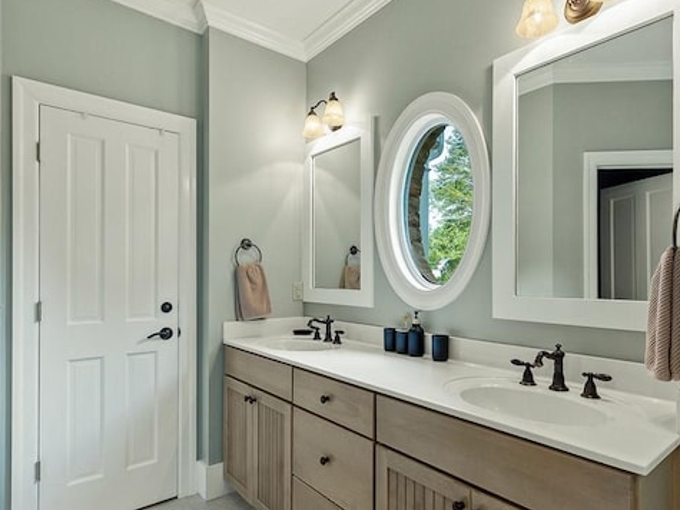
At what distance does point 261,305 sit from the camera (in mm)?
2549

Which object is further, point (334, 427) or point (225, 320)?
point (225, 320)

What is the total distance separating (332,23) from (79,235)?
1.83 meters

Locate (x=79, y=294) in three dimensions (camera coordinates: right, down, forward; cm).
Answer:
(-129, 20, 217)

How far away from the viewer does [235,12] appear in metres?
2.52

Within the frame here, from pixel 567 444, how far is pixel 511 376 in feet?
2.23

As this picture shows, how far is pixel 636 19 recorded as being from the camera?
131 centimetres

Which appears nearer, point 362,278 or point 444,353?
point 444,353

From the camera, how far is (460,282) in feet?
6.03

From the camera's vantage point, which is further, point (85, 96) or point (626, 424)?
point (85, 96)

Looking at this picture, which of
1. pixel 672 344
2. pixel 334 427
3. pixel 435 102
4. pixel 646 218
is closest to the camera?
pixel 672 344

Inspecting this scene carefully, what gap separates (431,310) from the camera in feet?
6.46

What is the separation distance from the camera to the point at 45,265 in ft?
6.85

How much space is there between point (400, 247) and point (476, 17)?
3.53ft

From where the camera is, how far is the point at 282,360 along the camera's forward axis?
6.27ft

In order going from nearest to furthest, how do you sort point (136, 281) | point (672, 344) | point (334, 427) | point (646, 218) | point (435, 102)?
point (672, 344) < point (646, 218) < point (334, 427) < point (435, 102) < point (136, 281)

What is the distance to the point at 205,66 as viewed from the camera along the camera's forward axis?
2543 millimetres

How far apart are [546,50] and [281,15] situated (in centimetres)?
162

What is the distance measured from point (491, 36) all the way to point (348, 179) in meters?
1.05

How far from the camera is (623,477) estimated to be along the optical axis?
0.82 m

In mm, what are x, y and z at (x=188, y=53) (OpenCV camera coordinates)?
(-882, -1174, 2568)

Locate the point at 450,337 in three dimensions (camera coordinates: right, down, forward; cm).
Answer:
(49, 37, 186)

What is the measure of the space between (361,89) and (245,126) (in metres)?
0.74
